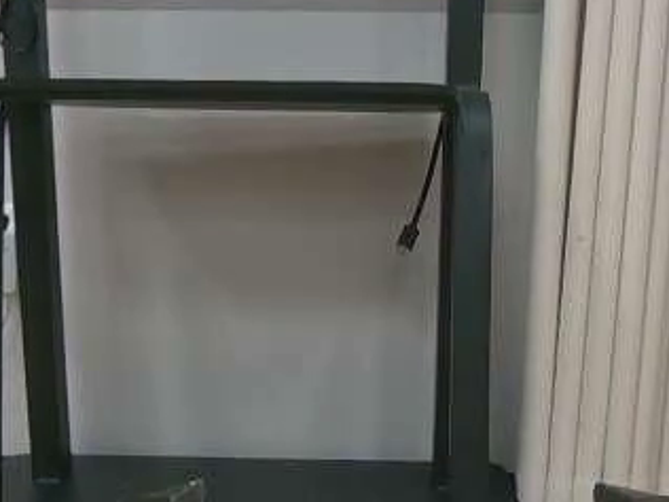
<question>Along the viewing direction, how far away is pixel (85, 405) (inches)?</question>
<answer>Around 47.6 in.</answer>
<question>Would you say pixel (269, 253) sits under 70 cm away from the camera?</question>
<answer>Nope.</answer>
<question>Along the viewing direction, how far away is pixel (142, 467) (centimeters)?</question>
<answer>Around 113.0 cm.</answer>
